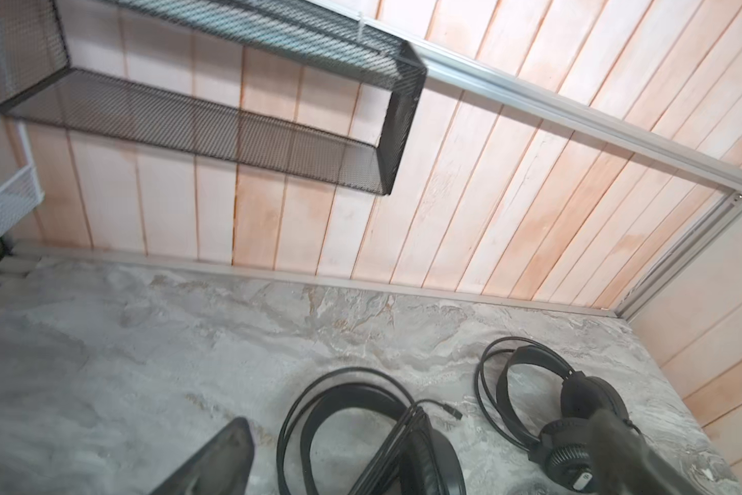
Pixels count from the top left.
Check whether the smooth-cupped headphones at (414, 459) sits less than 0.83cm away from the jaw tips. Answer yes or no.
no
